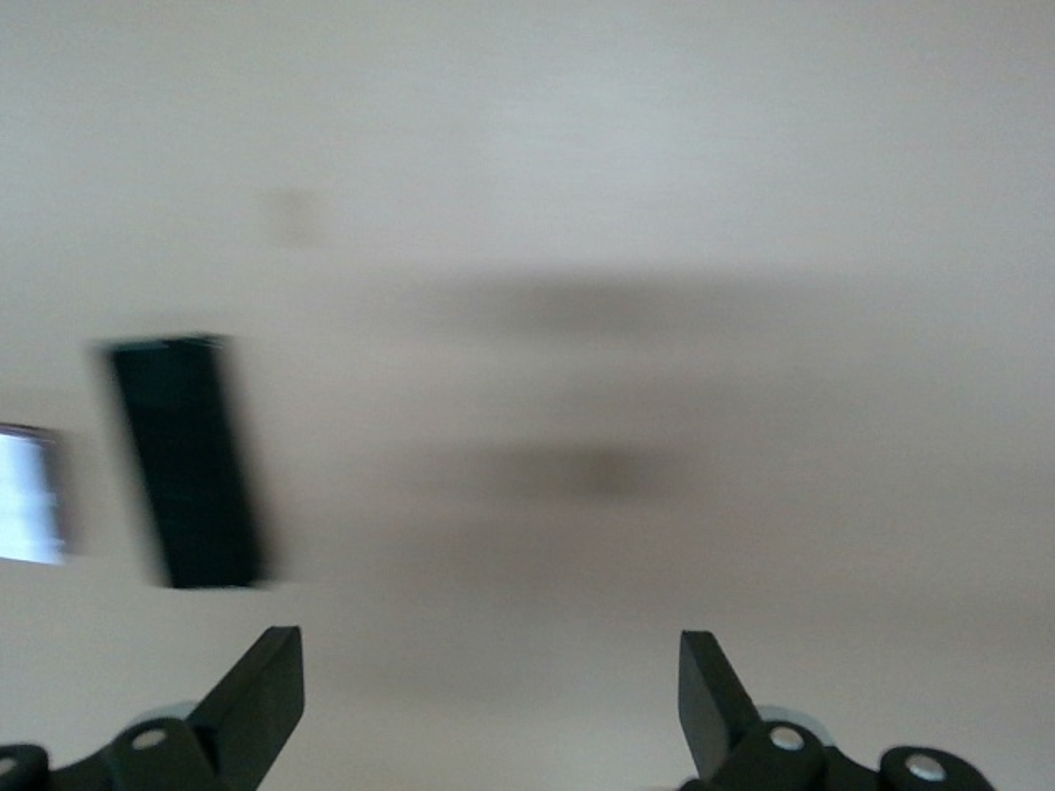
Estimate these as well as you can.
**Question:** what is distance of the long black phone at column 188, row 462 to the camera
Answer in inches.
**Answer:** 14.8 inches

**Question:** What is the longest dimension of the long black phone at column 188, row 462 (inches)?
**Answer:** 6.2 inches

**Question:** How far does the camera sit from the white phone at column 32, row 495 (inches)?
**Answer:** 15.3 inches

